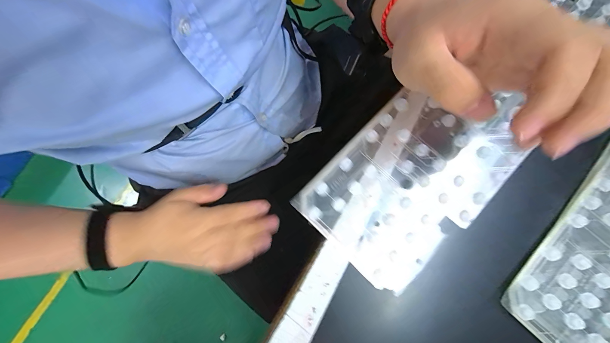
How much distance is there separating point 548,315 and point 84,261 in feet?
1.412

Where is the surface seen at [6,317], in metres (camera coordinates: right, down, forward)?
(-1.314, 0.644, 1.147)

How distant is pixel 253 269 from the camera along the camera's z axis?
0.487 meters

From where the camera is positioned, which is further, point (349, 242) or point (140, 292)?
point (140, 292)

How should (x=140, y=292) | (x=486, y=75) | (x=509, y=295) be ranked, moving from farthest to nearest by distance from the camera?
(x=140, y=292) > (x=509, y=295) > (x=486, y=75)

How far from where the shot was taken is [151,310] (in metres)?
1.107

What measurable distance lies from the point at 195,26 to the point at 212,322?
1215mm

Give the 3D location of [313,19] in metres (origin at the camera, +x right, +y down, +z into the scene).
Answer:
(0.017, -0.292, 0.503)

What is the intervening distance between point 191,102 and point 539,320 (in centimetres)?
32.9

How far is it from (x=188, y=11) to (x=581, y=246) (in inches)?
13.38

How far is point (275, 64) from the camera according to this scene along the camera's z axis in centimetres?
31.2

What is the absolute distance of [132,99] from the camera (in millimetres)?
202

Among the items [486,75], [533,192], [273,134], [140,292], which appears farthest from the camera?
[140,292]

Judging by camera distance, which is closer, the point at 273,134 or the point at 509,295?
the point at 509,295

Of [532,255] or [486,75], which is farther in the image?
[532,255]

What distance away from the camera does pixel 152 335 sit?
1.048m

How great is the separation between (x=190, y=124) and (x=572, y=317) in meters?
0.373

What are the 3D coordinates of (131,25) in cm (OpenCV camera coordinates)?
(-10.7, -9.0, 16.1)

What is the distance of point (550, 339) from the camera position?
0.617ft

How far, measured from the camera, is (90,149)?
0.739ft

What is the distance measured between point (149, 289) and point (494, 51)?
1.416 meters

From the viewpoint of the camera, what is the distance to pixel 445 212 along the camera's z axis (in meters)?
0.210

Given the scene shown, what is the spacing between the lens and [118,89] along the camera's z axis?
7.50 inches
